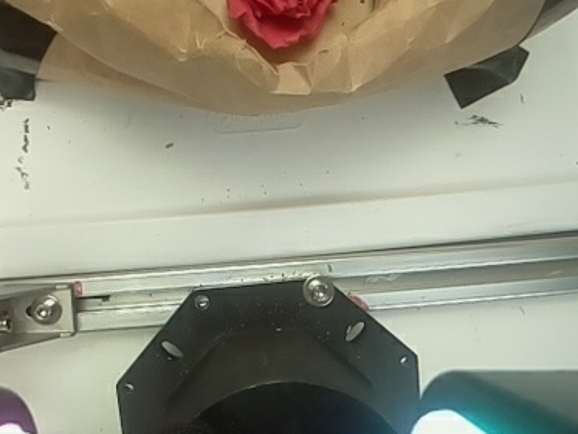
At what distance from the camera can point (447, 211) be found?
11.17 inches

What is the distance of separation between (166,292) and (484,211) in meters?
0.173

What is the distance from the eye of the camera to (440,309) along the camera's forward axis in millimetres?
282

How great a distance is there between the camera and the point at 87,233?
251mm

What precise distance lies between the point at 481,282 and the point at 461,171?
6.0 centimetres

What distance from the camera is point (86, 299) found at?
0.822 ft

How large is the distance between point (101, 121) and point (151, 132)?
26 millimetres

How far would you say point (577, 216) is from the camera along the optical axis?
11.65 inches

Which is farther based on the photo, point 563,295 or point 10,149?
point 563,295

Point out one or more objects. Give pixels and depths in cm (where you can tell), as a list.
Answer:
- white lid [247, 180]: 26.7 cm
- bag [202, 55]
- aluminium rail [355, 289]

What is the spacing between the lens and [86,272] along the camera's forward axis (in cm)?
25.1

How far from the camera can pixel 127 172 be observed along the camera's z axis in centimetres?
25.6

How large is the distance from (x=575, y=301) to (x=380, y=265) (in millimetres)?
113

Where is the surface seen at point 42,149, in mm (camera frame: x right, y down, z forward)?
(-126, -36, 249)

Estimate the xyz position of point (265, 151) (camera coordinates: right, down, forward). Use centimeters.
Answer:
(-1.2, -3.4, 26.9)

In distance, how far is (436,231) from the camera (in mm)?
282
